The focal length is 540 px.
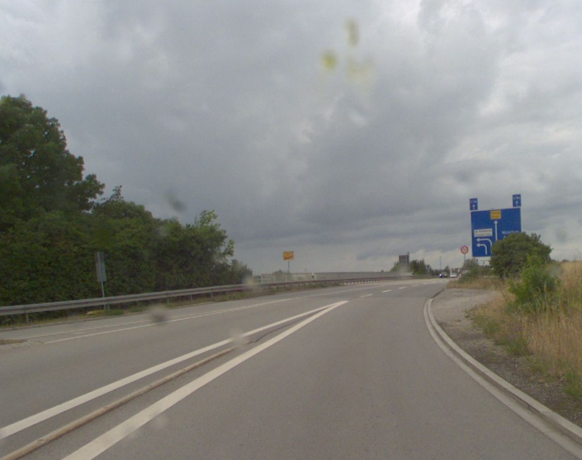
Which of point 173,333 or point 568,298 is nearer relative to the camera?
point 568,298

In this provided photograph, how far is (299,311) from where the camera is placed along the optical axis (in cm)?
2223

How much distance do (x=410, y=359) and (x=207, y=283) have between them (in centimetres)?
2956

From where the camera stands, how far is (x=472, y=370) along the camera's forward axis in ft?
26.6

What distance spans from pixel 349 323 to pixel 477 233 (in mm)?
26274

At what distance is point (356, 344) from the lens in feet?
39.0

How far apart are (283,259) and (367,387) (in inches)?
1396

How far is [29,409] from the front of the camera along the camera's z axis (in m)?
6.74

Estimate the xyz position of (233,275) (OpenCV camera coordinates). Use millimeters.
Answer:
(-4076, 3473, 40914)

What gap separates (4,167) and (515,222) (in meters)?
32.4

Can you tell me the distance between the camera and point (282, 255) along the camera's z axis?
140ft

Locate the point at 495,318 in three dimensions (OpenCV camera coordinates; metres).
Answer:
(4.73, 2.02, 11.99)

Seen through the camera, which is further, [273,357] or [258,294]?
[258,294]

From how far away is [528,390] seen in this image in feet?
20.7

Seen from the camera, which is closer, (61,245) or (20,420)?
(20,420)

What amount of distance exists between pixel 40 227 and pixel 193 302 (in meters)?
9.03

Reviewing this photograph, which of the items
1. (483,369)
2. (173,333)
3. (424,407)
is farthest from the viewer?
(173,333)

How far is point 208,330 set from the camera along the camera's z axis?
1595 centimetres

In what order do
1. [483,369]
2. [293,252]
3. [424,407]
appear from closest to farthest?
[424,407], [483,369], [293,252]

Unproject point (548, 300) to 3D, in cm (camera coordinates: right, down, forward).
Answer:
(557, 150, 1113)

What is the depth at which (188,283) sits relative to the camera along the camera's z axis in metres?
36.4

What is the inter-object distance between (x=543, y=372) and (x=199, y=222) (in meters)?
33.1

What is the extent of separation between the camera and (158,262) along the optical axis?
34.0m
